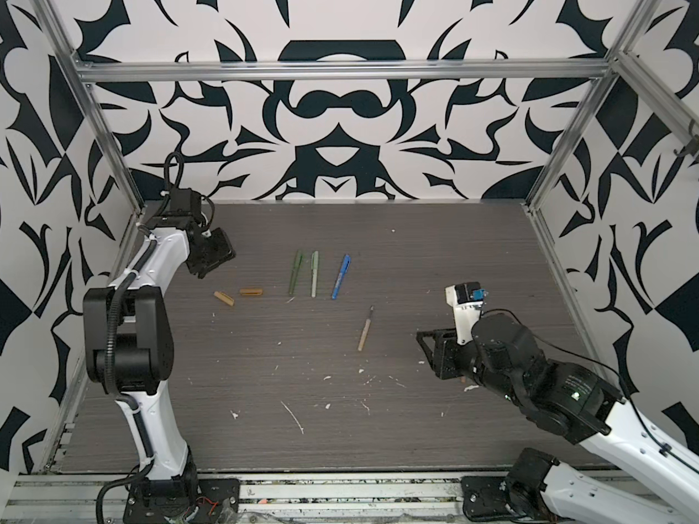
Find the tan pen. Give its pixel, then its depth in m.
(367, 324), 0.978 m
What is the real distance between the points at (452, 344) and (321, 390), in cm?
36.6
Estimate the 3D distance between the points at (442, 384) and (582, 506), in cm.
33.3
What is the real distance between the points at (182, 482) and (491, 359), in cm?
49.7
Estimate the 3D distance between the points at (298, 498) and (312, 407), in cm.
16.6
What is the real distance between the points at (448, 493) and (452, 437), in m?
0.104
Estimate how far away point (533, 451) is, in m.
0.688
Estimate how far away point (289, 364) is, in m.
0.928
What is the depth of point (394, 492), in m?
0.763
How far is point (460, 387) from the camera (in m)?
0.885
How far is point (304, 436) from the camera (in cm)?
82.9
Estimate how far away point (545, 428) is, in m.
0.505
